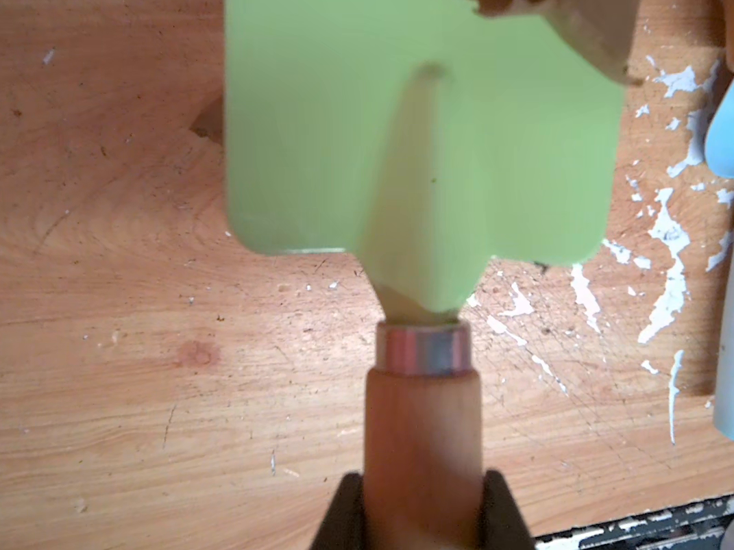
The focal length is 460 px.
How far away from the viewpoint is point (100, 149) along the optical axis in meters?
0.168

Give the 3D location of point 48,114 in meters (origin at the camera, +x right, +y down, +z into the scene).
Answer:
(-0.106, -0.052, 0.164)

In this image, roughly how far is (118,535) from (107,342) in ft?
0.270

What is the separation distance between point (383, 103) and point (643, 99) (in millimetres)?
158

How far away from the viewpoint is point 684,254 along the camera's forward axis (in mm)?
203

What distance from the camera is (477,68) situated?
7.8 cm

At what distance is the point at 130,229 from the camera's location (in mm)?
177

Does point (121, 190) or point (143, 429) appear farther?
point (143, 429)

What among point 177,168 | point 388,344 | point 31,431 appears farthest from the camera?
point 31,431

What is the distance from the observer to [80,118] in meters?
0.165

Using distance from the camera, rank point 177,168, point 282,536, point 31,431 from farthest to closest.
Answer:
point 282,536 > point 31,431 > point 177,168

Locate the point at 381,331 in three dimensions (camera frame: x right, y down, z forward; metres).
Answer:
(0.003, 0.009, 0.082)

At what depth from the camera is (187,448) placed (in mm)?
206

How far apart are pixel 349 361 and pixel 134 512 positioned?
0.349 ft

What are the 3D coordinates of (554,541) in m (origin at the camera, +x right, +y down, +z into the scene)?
(0.101, 0.131, 0.246)

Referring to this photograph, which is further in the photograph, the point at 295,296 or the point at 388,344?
the point at 295,296

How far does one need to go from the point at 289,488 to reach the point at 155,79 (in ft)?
0.543

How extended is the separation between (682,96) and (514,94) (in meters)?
0.155

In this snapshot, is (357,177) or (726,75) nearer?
(357,177)

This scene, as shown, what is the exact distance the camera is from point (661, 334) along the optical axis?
21.4cm

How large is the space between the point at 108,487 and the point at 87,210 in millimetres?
107

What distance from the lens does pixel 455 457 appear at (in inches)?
2.93

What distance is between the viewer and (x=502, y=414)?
217 millimetres
